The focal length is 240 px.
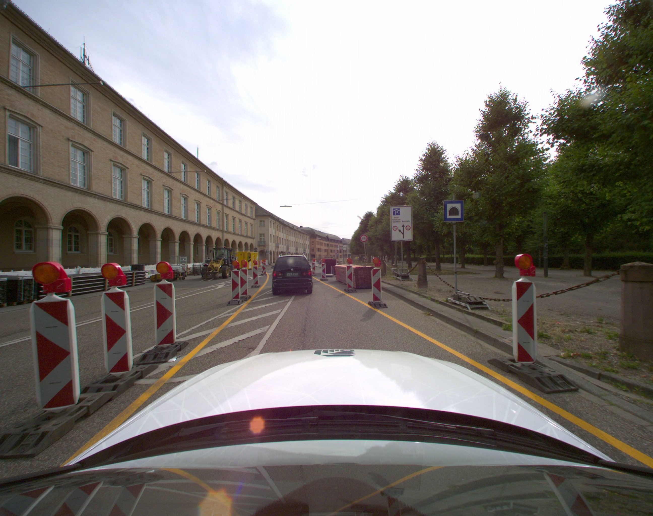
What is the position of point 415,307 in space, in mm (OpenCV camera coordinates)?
(2553, 1517, 7374)

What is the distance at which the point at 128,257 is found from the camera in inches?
784

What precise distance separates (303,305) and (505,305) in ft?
18.7

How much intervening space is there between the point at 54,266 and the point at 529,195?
2684 centimetres

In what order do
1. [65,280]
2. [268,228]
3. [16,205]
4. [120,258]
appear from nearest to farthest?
[65,280]
[16,205]
[120,258]
[268,228]

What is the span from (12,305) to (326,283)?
12.9 m

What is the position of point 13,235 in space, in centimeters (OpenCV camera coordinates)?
(-1898, -122, 1462)

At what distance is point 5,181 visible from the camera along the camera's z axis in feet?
38.7

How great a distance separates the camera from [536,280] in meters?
13.2

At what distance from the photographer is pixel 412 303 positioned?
7893 mm

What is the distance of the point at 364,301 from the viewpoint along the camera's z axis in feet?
27.2

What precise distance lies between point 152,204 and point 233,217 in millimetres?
20396

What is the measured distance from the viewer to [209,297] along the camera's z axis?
10.1 m

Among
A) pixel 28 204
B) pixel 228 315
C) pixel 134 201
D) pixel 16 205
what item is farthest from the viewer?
pixel 134 201

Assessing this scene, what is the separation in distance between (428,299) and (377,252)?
134ft

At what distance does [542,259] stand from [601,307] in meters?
32.8

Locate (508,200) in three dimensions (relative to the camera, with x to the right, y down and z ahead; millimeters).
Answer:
(10644, -3307, 14645)

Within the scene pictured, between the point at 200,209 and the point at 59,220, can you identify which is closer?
the point at 59,220

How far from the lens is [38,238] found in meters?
16.0

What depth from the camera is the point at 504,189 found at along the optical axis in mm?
12640

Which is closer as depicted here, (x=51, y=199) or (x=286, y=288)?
(x=286, y=288)

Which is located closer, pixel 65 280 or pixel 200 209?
pixel 65 280

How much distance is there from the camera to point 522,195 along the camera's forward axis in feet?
42.2
